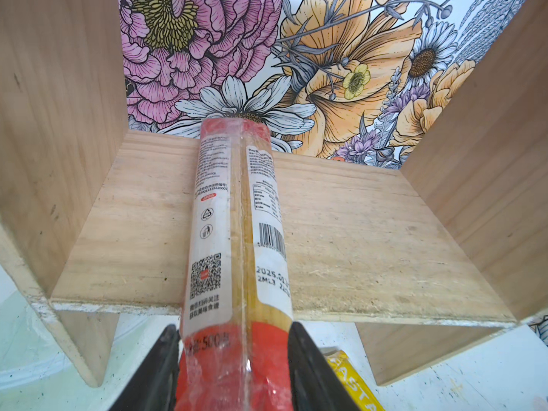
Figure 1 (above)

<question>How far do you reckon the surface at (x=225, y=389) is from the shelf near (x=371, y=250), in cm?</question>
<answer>19.0</answer>
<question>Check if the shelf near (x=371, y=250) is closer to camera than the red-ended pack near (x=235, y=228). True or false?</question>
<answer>false</answer>
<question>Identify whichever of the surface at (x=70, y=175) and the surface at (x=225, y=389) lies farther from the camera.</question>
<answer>surface at (x=70, y=175)</answer>
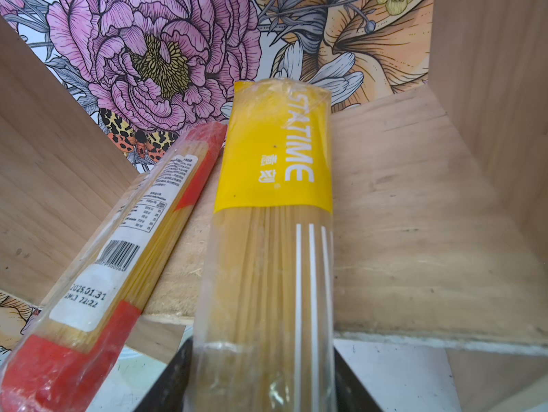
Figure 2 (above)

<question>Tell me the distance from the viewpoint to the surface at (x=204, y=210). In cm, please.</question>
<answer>21.7</answer>
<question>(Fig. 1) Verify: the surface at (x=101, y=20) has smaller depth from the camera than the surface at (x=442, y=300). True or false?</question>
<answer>true</answer>
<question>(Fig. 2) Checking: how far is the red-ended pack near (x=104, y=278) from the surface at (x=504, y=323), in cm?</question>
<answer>21.0</answer>
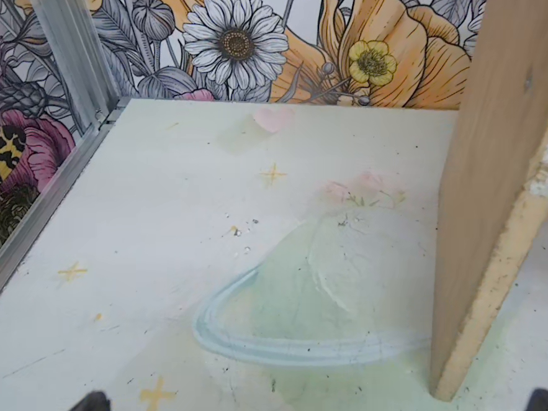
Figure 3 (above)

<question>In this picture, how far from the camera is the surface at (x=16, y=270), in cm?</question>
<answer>38.6</answer>
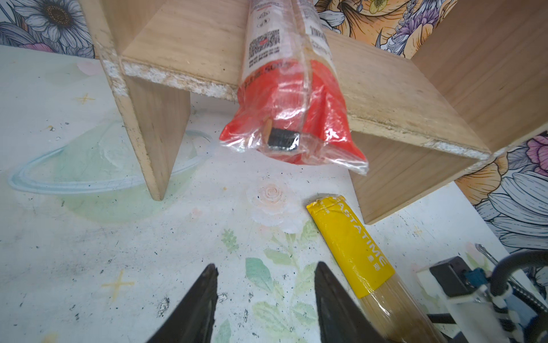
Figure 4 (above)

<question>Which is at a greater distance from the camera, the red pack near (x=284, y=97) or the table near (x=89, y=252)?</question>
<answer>table</answer>
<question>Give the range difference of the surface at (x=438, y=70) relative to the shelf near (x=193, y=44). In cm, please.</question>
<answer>12.1</answer>
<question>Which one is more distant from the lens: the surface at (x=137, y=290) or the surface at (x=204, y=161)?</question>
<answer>surface at (x=204, y=161)</answer>
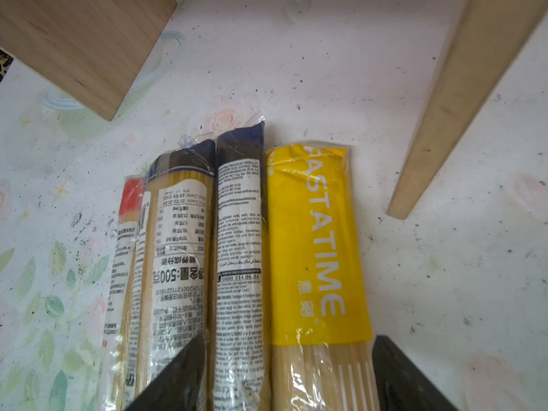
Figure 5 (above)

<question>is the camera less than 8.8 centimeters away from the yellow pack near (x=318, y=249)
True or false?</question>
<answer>false</answer>
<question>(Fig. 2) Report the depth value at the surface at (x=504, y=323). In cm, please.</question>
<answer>9.2</answer>
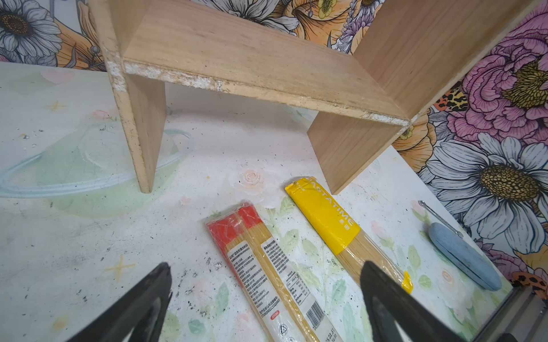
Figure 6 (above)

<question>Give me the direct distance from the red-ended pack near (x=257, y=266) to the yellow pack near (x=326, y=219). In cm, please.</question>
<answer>16.3</answer>
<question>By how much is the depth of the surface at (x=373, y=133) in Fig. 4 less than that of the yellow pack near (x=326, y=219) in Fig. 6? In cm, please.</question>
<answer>18.3</answer>
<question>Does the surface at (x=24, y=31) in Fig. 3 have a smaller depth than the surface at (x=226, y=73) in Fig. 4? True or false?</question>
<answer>false</answer>
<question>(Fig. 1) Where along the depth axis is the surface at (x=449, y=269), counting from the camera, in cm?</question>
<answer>28.2</answer>
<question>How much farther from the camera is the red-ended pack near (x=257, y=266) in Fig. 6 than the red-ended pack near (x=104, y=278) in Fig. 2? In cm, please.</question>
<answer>13.5</answer>
